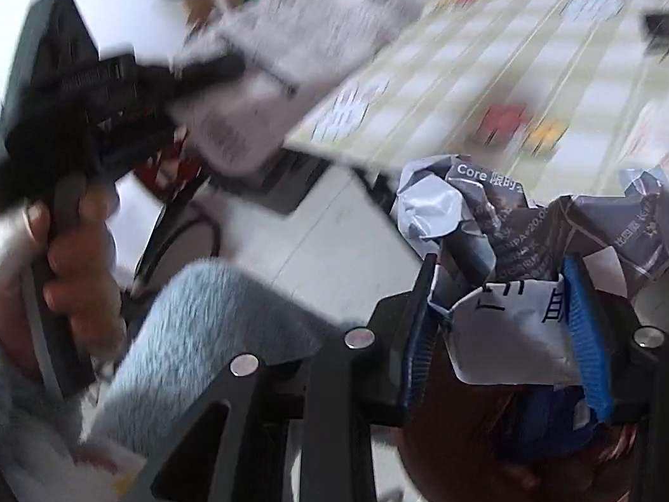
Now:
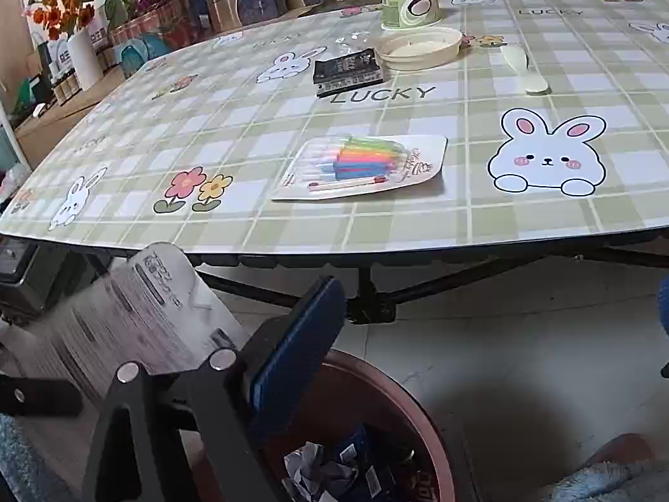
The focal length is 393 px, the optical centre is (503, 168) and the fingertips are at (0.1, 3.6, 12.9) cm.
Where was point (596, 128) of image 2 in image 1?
out of view
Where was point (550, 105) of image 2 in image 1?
out of view
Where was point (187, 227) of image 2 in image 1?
[518, 171]
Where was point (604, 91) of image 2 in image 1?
out of view
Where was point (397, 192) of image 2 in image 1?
out of view
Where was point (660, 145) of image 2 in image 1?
out of view
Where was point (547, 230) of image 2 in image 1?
out of view
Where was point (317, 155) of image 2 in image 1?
[665, 126]
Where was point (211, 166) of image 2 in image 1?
[535, 107]
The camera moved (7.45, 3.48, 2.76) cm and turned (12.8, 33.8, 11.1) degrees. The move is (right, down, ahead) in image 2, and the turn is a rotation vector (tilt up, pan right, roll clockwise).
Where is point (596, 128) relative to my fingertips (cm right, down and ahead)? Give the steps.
Same point in image 1: out of view, so can't triangulate
Estimated depth ≈ 26.8 cm
Right of the camera ≈ 6.5 cm
Down from the camera ≈ -2.8 cm
From the fingertips = (right, down, depth) - fingertips = (6.5, -2.8, 26.8) - (0.1, 3.6, 12.9) = (6.4, -6.4, 13.9) cm
Would the fingertips close on that exact spot? no
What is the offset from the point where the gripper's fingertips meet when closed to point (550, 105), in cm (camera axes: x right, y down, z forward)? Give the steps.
Same point in image 1: out of view, so can't triangulate
Estimated depth ≈ 29.6 cm
Right of the camera = (x - centre x) * depth / focal length = (550 - 503) * 29.6 / 393 = 3.5 cm
Down from the camera = (y - centre y) * depth / focal length = (105 - 168) * 29.6 / 393 = -4.7 cm
From the fingertips = (right, down, depth) - fingertips = (3.5, -4.7, 29.6) - (0.1, 3.6, 12.9) = (3.4, -8.3, 16.7) cm
Would the fingertips close on that exact spot? no
